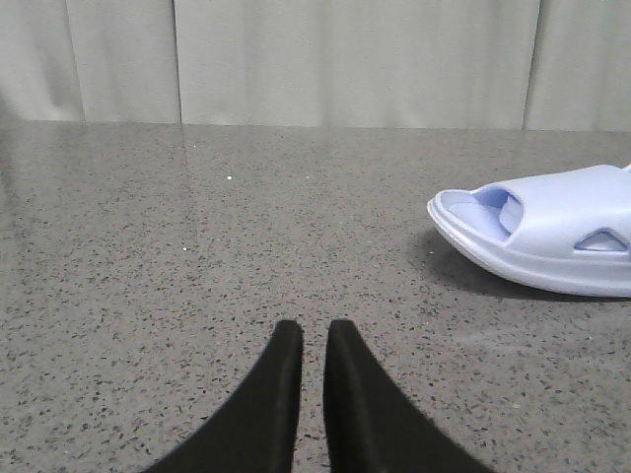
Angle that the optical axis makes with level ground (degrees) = 27
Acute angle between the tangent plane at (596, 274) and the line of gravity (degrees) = 10
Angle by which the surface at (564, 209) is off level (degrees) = 25
